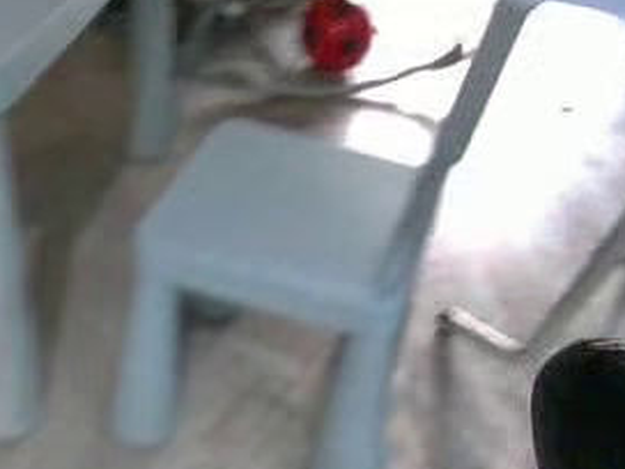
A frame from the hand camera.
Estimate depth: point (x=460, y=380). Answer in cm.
121.6 centimetres
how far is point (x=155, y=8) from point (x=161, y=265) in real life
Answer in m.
0.598 metres
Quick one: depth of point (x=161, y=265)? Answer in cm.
91.6 centimetres
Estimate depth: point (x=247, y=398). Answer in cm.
113.5 centimetres
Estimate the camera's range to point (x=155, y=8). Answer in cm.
138.6 centimetres
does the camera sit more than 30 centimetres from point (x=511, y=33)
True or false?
true
